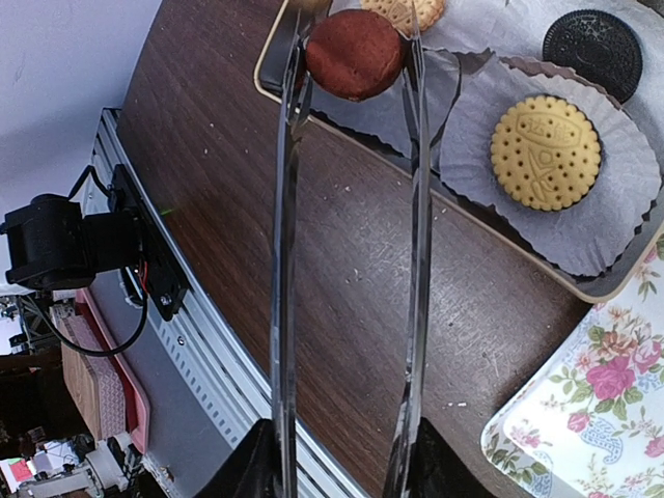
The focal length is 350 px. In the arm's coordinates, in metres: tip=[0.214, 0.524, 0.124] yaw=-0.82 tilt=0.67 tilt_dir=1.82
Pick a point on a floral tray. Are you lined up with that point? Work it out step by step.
Floral tray: at (579, 433)
Where the gripper would land if lowered vertically: (455, 327)
Gap right in the image ~ 0.079 m
Gap up in the image ~ -0.053 m
Image right, in the arm's axes = (cos(yaw), sin(yaw)) = (cos(-0.82), sin(-0.82)) = (0.682, -0.731)
Image up, in the arm's axes = (-sin(yaw), cos(yaw)) = (0.731, 0.682)
Move = gap right * image right + gap up * image up = 0.079 * (0.682, -0.731) + (-0.053) * (0.731, 0.682) = (0.015, -0.094) m
New position = tip + move = (0.214, 0.524) + (0.015, -0.094) = (0.229, 0.430) m
Length of the move = sqrt(0.015**2 + (-0.094)**2) = 0.095 m
Lined up (within 0.02 m)? 0.095 >= 0.02, so no
